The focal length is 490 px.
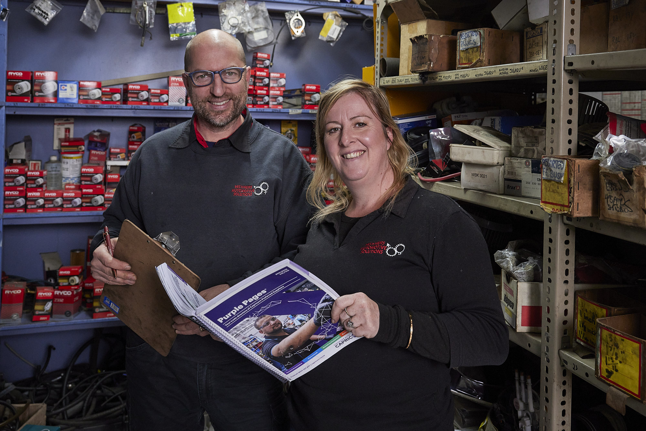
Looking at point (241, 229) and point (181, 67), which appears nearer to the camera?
point (241, 229)

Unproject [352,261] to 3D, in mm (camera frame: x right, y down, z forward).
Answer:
(80, 125, 1306)

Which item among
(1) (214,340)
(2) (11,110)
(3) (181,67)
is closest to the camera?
(1) (214,340)

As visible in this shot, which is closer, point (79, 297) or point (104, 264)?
point (104, 264)

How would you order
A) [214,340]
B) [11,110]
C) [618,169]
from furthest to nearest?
[11,110] → [214,340] → [618,169]

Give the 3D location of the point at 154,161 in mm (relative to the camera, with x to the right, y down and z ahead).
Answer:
(-638, -205, 1836)

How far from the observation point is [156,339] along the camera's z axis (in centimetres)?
167

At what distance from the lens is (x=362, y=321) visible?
3.63ft

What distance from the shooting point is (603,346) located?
4.10 feet

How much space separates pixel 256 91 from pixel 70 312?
1.86m

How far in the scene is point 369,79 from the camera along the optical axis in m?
2.75

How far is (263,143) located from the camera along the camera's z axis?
73.2 inches

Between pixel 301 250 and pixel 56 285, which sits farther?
pixel 56 285

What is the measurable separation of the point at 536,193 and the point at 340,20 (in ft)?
7.70

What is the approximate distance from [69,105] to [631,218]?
2.96 metres

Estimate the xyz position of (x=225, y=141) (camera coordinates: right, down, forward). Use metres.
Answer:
(-0.37, -0.28, 1.82)

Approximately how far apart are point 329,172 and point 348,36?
2.54m

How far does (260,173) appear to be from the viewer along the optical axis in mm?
1783

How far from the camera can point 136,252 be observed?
1.51 m

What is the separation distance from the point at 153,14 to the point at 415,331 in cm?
289

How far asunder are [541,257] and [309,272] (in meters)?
0.98

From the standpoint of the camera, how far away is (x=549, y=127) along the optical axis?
1422mm

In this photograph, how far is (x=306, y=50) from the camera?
3756 mm
